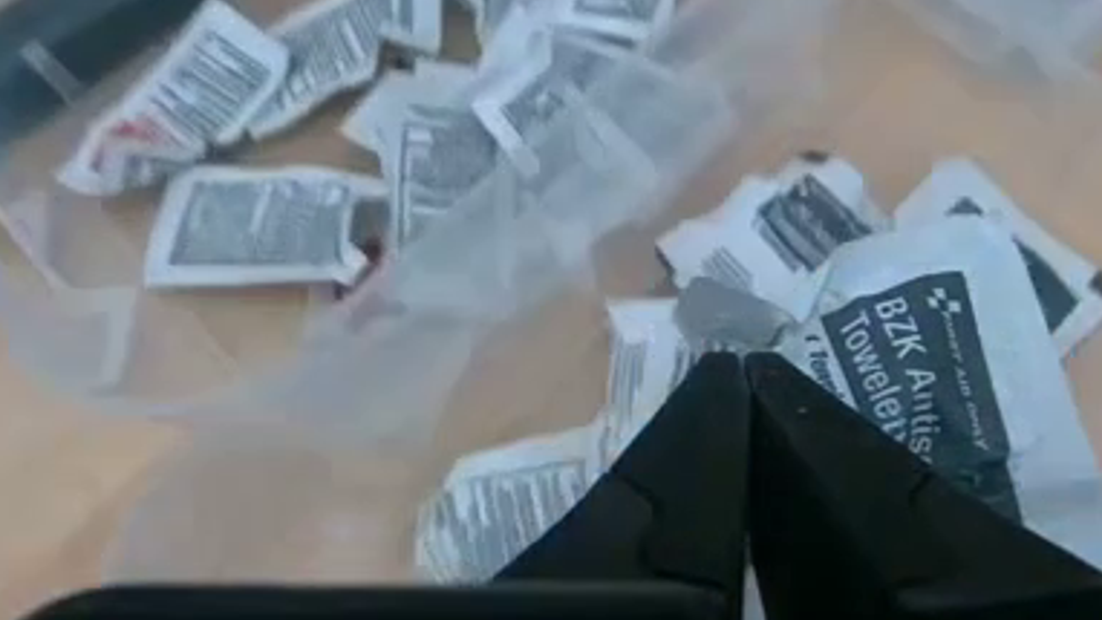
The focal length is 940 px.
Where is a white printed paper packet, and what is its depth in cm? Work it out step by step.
Location: (255, 226)
Opposite edges: (154, 227), (353, 227)
Span in the image = 353 − 154 = 199 px
Actual span ≈ 4.9 cm
Depth = focal length × actual span ÷ span in the image = 940 × 4.9 ÷ 199 = 23.1 cm
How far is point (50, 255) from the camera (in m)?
0.223
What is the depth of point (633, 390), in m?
0.213
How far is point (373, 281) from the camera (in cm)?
21.7
